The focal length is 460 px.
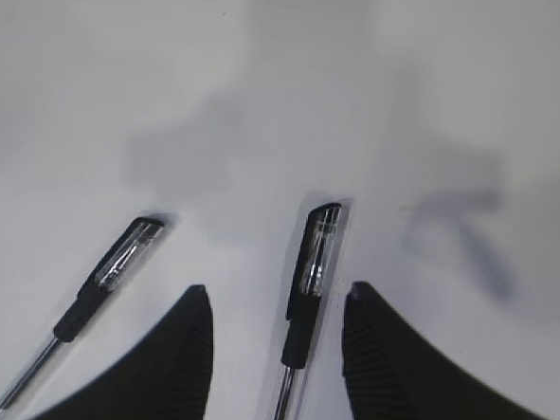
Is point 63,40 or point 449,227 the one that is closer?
point 449,227

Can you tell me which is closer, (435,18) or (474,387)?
(474,387)

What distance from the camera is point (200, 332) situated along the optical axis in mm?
101

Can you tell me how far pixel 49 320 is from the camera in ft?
0.719

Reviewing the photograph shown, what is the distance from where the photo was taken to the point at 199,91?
0.207 m

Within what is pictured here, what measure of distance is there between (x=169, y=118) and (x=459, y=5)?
131mm

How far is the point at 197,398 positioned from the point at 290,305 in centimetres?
9.5

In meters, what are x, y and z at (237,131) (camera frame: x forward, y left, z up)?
(0.204, 0.019, 0.035)

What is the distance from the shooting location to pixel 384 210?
7.55 inches

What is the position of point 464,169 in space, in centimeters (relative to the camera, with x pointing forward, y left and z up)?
(18.6, -7.4, 1.6)

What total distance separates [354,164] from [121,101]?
0.111m

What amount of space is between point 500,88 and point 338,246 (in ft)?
0.293

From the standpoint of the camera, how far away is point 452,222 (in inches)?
7.36

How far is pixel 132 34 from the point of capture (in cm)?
21.4

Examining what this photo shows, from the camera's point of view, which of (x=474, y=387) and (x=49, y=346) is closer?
(x=474, y=387)

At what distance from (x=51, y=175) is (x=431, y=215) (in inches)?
6.79

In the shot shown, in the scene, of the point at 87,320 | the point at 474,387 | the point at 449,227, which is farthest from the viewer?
the point at 87,320

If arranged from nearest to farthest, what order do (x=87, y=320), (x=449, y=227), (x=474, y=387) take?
1. (x=474, y=387)
2. (x=449, y=227)
3. (x=87, y=320)

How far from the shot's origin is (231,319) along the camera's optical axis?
0.203 m

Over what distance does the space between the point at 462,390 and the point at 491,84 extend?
0.480 feet

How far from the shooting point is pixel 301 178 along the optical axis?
0.650ft

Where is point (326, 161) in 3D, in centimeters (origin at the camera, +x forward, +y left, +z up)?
(19.6, -2.0, 2.1)

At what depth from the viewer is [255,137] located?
202 mm
